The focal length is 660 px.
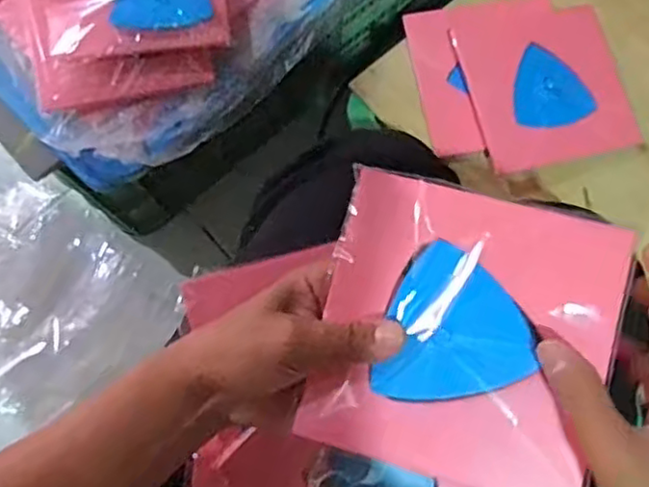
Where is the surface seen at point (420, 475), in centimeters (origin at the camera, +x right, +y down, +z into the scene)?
(5.8, 13.9, 39.5)

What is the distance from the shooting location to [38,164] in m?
0.575

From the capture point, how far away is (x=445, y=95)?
1.910 feet

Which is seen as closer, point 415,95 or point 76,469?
point 76,469

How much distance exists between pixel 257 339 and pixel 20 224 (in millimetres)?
667

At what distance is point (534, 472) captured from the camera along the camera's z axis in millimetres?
389

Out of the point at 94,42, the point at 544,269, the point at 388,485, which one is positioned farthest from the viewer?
the point at 94,42

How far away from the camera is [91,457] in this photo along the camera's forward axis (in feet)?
1.076

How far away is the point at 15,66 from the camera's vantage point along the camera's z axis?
55.5cm

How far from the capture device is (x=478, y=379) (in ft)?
1.042

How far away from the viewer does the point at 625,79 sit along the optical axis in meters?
0.587

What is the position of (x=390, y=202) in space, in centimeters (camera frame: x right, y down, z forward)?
(3.4, -2.1, 33.7)

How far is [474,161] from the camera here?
0.573 meters

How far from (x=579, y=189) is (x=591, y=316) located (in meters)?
0.282

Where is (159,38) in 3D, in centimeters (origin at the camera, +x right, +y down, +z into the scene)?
(-13.6, -16.9, 54.4)

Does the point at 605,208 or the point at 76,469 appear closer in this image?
the point at 76,469

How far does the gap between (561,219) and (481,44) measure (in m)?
0.313

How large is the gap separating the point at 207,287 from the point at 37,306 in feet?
1.753

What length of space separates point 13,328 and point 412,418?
0.643 m

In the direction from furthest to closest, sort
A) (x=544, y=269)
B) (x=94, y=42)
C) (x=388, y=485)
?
(x=94, y=42), (x=388, y=485), (x=544, y=269)

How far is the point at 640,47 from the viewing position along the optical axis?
590 millimetres

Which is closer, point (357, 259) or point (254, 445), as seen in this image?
point (357, 259)

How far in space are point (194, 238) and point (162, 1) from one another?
0.421 meters
